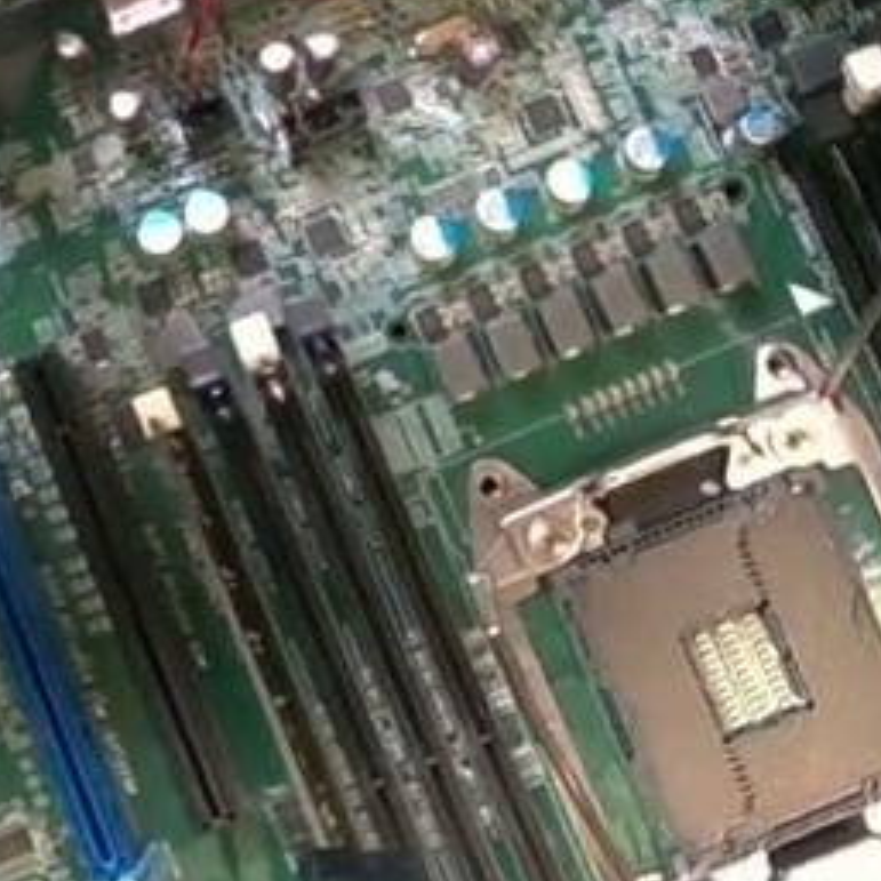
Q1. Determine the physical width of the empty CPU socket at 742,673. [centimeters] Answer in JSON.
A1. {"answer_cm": 4.9}

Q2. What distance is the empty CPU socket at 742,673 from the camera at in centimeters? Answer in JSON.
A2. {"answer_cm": 24.0}

